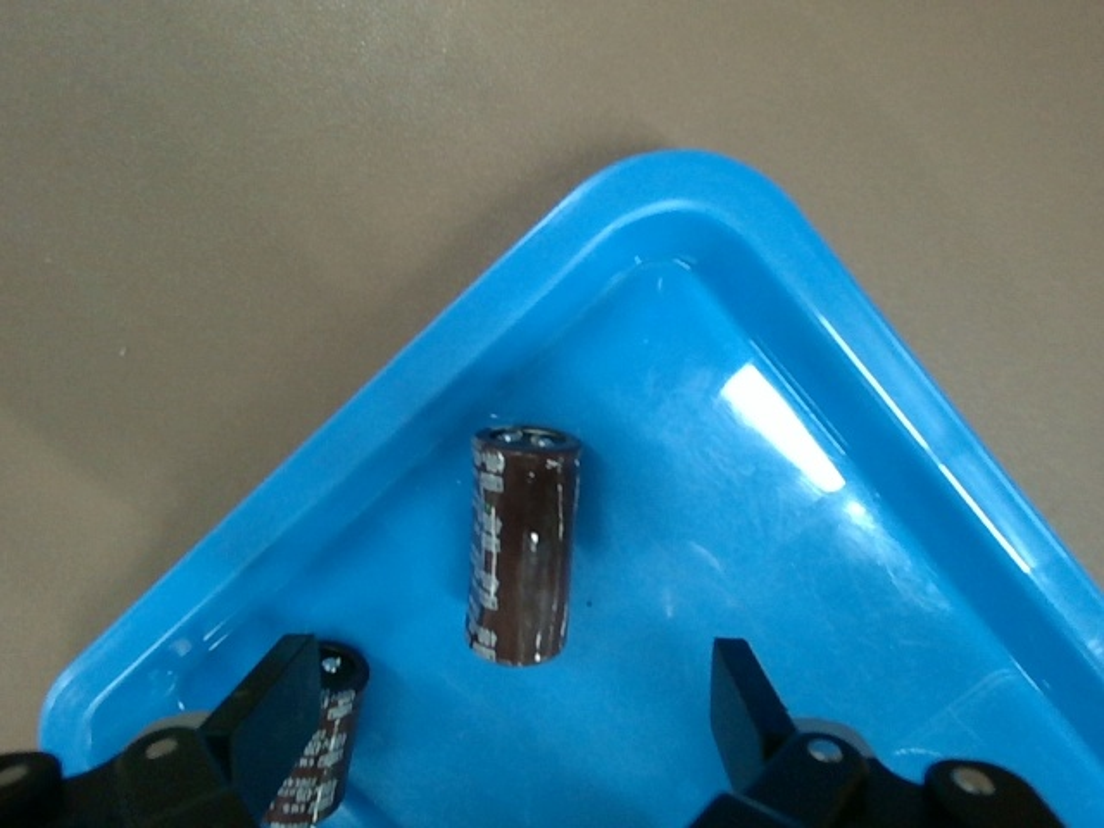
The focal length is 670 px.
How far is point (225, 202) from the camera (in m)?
0.188
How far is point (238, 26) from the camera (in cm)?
17.8
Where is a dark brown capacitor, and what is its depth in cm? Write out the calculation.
Position in the image: (526, 464)
Opposite edges: (518, 665), (527, 427)
Apparent size = √((527 − 518)² + (665 − 427)²) = 238 px
Real size ≈ 6.5 cm
Depth = focal length × real size ÷ apparent size = 670 × 6.5 ÷ 238 = 18.3 cm
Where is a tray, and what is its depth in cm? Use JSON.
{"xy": [790, 495], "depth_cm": 19.8}
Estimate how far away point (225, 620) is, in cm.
19.8
